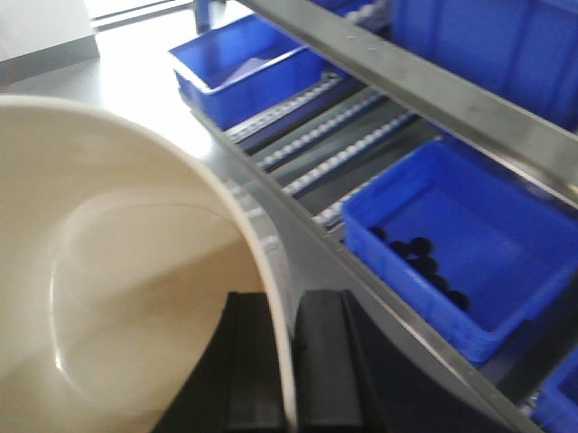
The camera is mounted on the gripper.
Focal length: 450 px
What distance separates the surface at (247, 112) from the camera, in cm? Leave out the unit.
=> 167.6
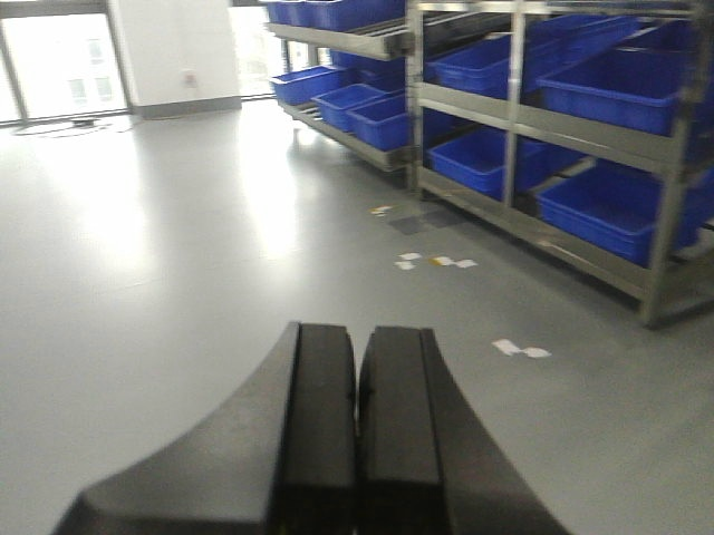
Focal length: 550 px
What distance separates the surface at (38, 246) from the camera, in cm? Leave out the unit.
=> 244.2
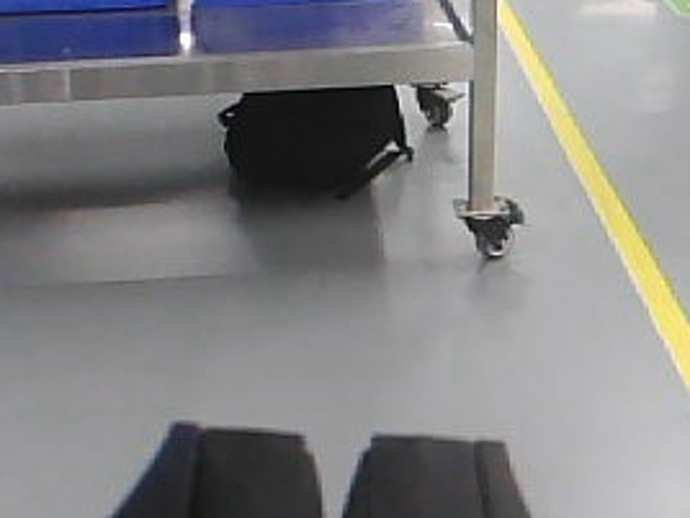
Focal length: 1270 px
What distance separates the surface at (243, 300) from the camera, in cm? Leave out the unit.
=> 208.1
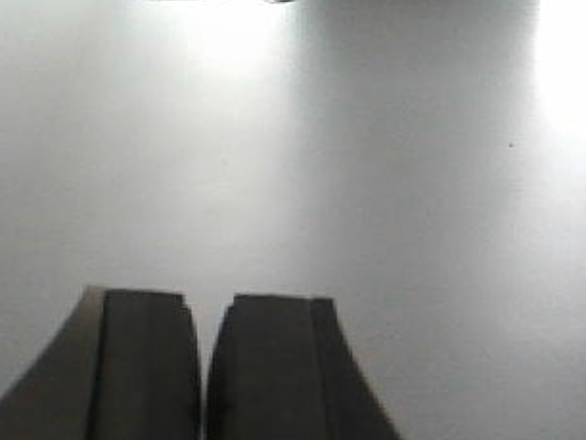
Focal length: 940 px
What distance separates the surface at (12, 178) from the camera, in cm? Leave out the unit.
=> 221.0
